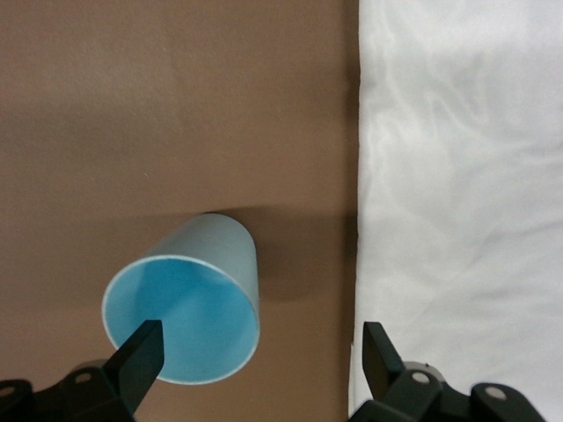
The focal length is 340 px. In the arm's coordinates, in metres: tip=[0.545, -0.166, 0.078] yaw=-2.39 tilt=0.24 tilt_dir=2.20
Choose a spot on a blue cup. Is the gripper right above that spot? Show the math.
Blue cup: pixel (188, 308)
Going straight down, the gripper lands at: (272, 264)
Error right in the image ≈ -0.053 m
Error up in the image ≈ -0.015 m
Image right, in the arm's axes = (cos(yaw), sin(yaw)) = (cos(-2.39), sin(-2.39)) = (-0.731, -0.683)
Image up, in the arm's axes = (-sin(yaw), cos(yaw)) = (0.683, -0.731)
Move = error right * image right + error up * image up = -0.053 * (-0.731, -0.683) + (-0.015) * (0.683, -0.731) = (0.028, 0.047) m
Target = tip + move = (0.545, -0.166) + (0.028, 0.047) = (0.573, -0.119) m
Distance to move = sqrt(0.028^2 + 0.047^2) = 0.055 m
Lined up (within 0.02 m)? 0.055 >= 0.02, so no
